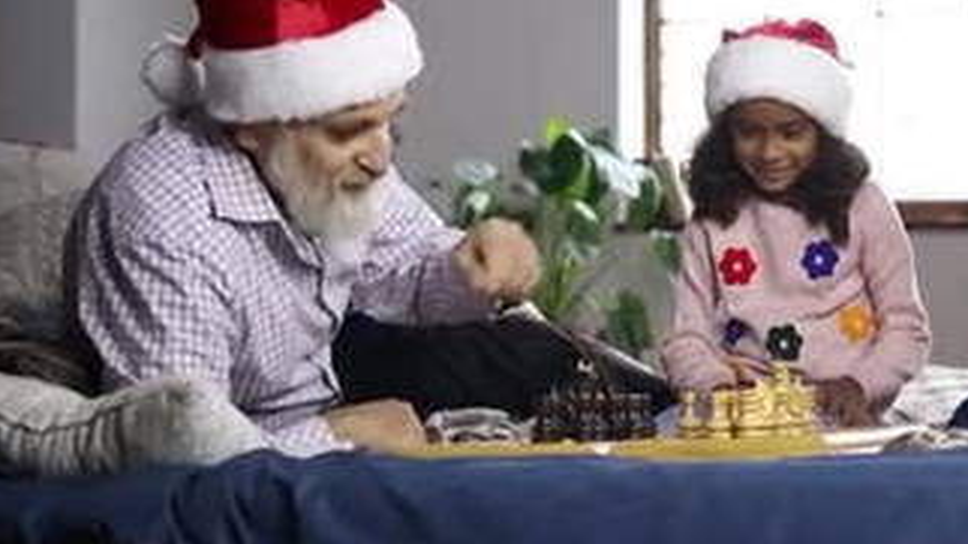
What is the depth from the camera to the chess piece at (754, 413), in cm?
181.8
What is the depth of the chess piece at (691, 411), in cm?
187.0
